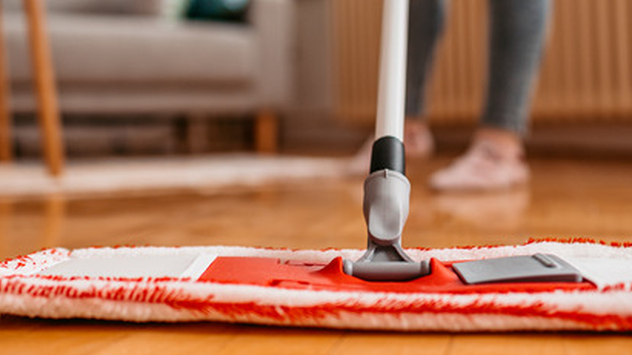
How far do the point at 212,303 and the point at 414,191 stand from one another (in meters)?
0.95

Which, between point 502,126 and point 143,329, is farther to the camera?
point 502,126

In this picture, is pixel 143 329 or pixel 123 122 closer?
pixel 143 329

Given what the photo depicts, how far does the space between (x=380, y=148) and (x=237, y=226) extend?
42cm

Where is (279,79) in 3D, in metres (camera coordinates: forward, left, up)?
(2.74, 0.12, 0.31)

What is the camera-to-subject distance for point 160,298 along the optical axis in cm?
45

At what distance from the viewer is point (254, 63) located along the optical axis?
2666 millimetres

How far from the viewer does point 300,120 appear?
3898mm

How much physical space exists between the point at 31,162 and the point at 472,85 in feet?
4.48

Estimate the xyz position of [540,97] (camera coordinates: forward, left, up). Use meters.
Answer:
(2.56, -0.65, 0.23)

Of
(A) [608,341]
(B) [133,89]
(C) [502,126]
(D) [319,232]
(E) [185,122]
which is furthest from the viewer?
(E) [185,122]

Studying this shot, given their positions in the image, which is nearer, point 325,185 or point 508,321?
point 508,321

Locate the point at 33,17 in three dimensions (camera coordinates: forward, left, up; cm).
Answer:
(165, 55, 31)

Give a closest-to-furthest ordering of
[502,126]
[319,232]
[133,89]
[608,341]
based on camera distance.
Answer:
[608,341] < [319,232] < [502,126] < [133,89]

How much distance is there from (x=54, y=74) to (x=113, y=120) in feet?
1.74

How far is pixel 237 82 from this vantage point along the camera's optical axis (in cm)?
264

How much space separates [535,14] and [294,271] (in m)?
0.98

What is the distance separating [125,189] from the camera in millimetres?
1500

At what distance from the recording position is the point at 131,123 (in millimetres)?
2876

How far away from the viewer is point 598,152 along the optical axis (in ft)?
8.52

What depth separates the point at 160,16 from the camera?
2612 mm

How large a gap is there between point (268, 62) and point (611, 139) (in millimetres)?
1042

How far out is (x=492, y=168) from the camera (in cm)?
139
